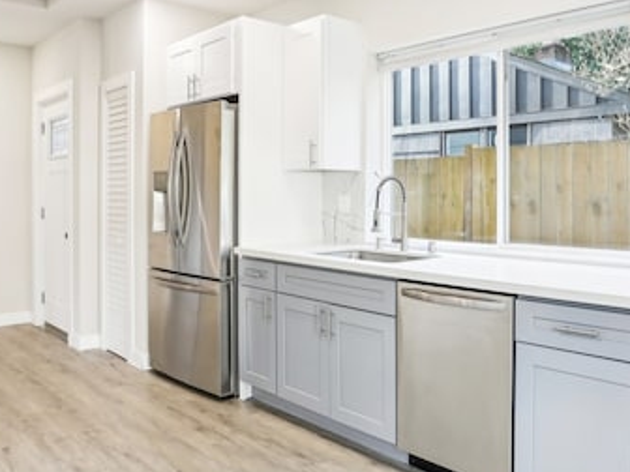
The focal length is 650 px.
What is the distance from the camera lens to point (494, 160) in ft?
11.4

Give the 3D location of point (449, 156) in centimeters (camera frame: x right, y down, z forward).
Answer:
(80, -47, 376)

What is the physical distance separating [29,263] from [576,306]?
5.74 meters

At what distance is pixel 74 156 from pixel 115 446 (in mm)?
2933

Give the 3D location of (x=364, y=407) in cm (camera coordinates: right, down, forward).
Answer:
(24, 80, 308)

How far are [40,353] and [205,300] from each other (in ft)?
6.67

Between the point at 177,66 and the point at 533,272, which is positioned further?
the point at 177,66

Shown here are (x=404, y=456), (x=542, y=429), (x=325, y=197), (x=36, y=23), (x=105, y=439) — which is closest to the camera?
(x=542, y=429)

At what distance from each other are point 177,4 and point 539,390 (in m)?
3.90

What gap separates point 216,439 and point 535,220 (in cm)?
197

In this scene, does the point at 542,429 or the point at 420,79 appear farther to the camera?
the point at 420,79

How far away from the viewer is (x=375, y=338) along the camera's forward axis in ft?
9.83

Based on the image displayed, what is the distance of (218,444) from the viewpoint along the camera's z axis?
3.37 m

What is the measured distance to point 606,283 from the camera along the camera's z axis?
88.2 inches

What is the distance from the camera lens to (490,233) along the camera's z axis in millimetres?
3521

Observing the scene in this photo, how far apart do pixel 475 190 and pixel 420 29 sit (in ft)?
3.23

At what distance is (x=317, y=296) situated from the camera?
335cm

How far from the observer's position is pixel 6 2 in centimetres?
511

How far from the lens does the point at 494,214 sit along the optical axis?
349cm

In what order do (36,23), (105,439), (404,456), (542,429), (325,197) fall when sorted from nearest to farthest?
(542,429) < (404,456) < (105,439) < (325,197) < (36,23)

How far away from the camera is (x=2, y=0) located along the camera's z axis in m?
5.07

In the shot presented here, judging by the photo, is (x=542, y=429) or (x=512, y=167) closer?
(x=542, y=429)

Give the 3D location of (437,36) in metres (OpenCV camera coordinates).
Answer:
(0.69, -1.13, 3.55)
